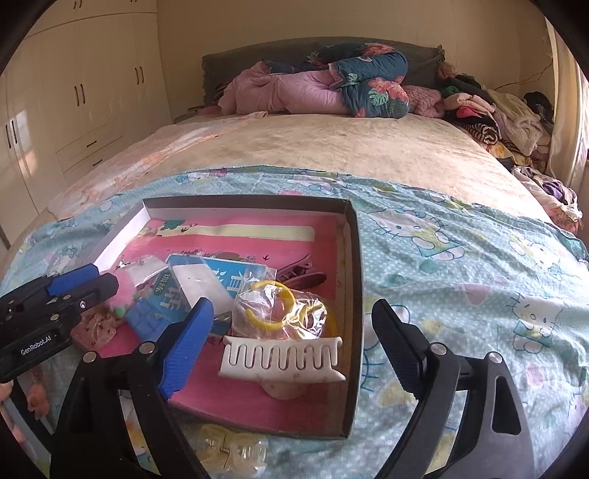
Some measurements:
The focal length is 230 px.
the surface at (x=184, y=156) z-depth	556 mm
the surface at (x=359, y=326) distance from the surface at (x=244, y=248)	154 mm
dist the surface at (x=212, y=118) to the surface at (x=344, y=334)	1480 mm
front-most of the surface at (x=359, y=326), the surface at (x=244, y=248)	The surface at (x=359, y=326)
camera distance difference the surface at (x=344, y=334) vs the surface at (x=339, y=383)	25 mm
estimated depth of the surface at (x=212, y=118)	1230 mm
point-to-point distance the surface at (x=230, y=409)–the surface at (x=339, y=383)	77 mm
